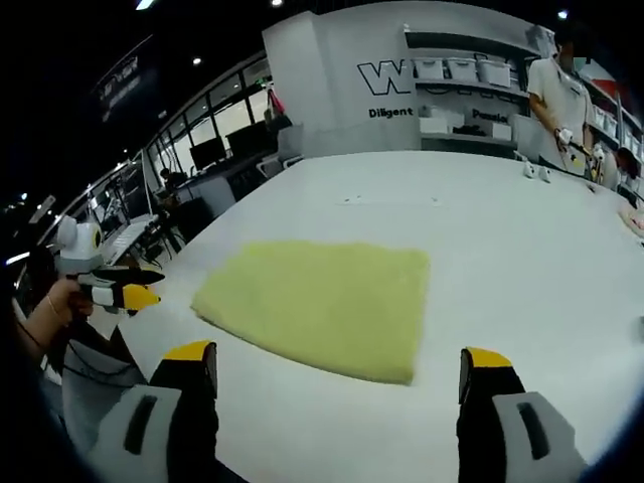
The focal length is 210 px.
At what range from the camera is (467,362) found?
3.05 inches

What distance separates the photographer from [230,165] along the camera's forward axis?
2107mm

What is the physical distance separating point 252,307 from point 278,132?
2533 mm

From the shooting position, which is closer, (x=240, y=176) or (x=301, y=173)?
(x=301, y=173)

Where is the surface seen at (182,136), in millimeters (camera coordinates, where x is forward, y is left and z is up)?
(3663, 3741, 2867)

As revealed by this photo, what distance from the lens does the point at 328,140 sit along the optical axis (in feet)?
3.63

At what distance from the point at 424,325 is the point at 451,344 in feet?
0.14

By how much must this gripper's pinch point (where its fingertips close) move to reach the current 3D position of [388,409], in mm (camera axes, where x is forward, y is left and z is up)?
(35, -43, -99)

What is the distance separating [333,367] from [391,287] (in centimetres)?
13.7

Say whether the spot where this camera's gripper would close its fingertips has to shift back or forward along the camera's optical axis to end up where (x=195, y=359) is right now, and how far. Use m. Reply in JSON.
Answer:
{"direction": "back", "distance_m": 0.053}

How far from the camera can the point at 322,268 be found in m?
0.35

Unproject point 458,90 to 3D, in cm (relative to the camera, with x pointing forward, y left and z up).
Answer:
(161.0, -145.2, 189.7)

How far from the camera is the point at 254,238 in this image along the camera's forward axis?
1.609ft

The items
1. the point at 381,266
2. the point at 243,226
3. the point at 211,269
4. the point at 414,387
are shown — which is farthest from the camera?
the point at 243,226

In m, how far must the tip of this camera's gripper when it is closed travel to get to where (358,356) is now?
0.11

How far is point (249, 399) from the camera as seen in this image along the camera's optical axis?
0.19 m

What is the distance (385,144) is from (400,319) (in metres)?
1.04

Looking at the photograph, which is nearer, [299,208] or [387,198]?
[387,198]

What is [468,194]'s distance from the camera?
0.47 meters

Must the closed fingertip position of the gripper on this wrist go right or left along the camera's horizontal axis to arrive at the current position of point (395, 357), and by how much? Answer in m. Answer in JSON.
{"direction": "right", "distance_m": 0.057}

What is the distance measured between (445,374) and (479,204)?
41.9cm

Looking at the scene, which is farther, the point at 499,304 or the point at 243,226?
the point at 243,226

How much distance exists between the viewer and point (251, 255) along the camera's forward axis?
1.406 ft

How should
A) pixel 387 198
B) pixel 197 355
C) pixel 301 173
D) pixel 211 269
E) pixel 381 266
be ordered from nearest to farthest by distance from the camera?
pixel 197 355 → pixel 381 266 → pixel 211 269 → pixel 387 198 → pixel 301 173

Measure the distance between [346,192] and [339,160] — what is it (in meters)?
0.46

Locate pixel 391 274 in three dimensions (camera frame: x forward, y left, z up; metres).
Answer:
(0.308, -0.086, -0.033)

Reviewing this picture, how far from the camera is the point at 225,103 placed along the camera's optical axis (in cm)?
295.3
